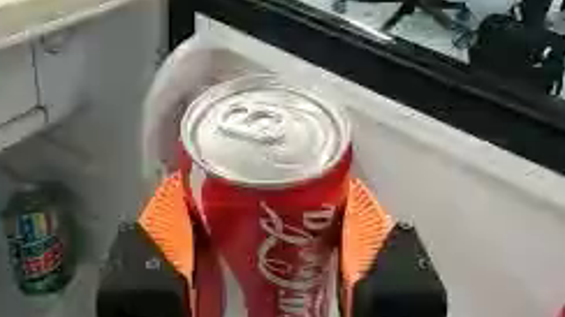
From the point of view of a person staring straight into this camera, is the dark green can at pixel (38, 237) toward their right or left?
right
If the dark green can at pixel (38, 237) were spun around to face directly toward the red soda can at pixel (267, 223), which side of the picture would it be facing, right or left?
right
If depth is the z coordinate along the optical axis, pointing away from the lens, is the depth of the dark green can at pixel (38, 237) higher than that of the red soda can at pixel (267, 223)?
yes
